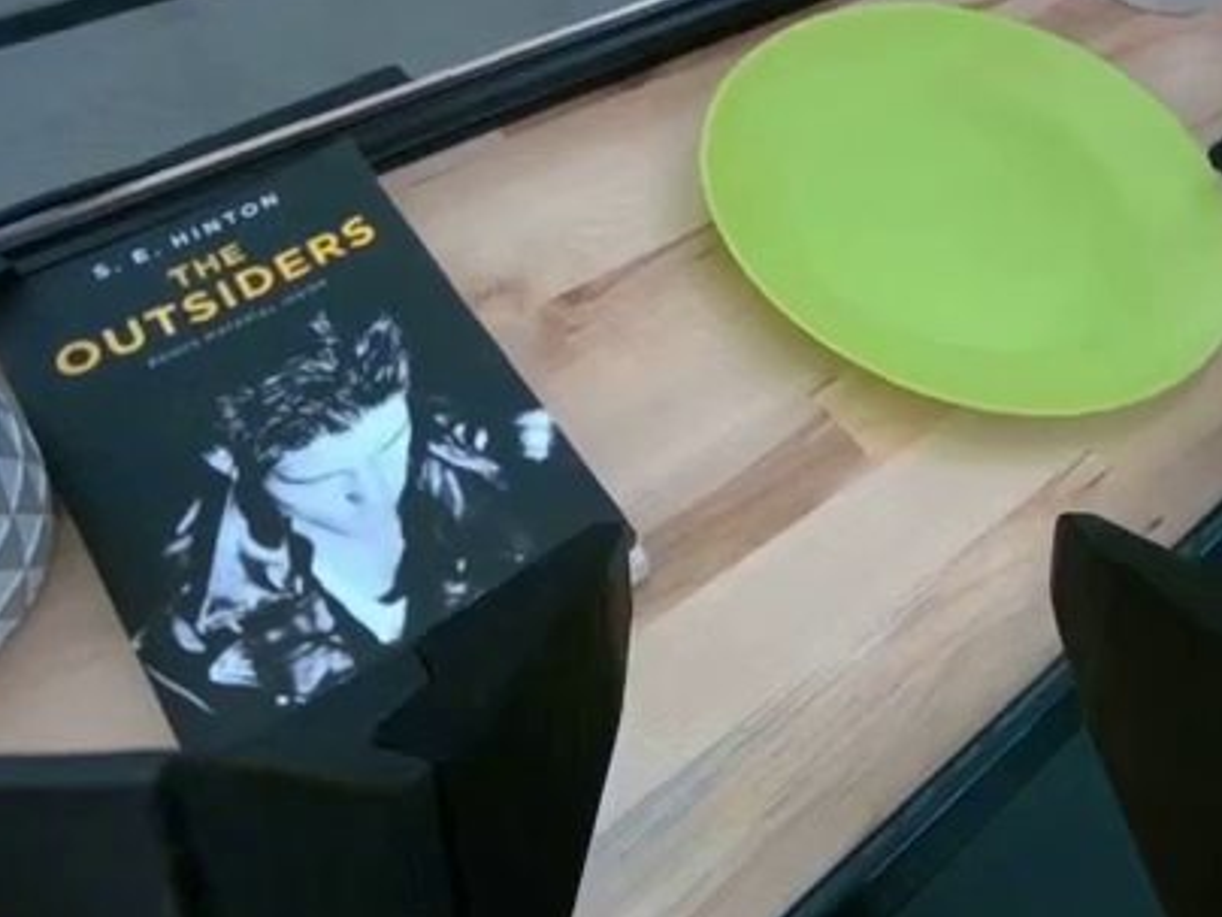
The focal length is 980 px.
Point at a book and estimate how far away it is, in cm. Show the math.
Position in the image: (322, 473)
Endpoints: (84, 534), (484, 334)
Size in pixels = sqrt((484 - 84)**2 + (534 - 334)**2) = 447 px
True size ~ 14.2 cm
Depth = focal length * true size / size in pixels = 980 * 14.2 / 447 = 31.1 cm
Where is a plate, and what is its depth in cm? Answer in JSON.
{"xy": [972, 210], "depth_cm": 46.1}
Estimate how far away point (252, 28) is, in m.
1.897
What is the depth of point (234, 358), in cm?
34.6
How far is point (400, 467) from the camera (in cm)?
32.9
